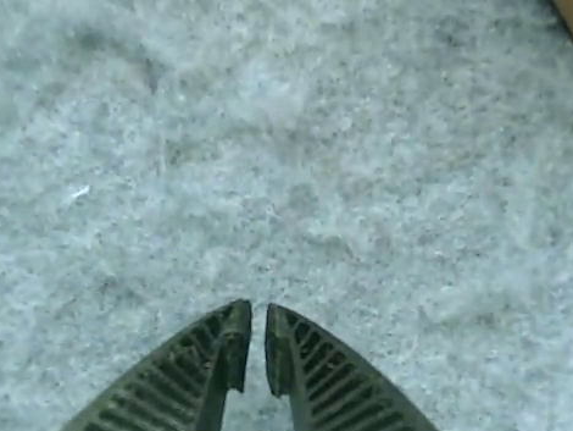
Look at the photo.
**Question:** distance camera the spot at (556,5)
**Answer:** 14.1 centimeters or so.

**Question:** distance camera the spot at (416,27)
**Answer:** 14.5 centimeters or so.

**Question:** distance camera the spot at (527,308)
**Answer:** 13.2 centimeters or so.

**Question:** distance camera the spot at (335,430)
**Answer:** 8.9 centimeters or so.

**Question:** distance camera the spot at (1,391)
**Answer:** 13.8 centimeters or so.

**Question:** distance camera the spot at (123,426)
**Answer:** 8.9 centimeters or so.

